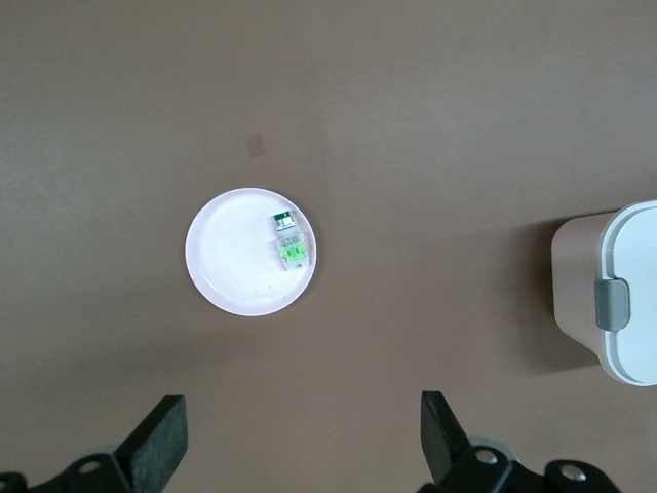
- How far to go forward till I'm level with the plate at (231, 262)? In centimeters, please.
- 41.7cm
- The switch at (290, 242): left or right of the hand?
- left
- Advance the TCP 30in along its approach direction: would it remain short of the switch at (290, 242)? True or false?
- false
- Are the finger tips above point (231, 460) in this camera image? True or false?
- true
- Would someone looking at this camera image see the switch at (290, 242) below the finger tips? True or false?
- false
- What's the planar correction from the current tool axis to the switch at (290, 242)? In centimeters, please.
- left 4.9cm, up 3.8cm
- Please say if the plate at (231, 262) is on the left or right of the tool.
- left
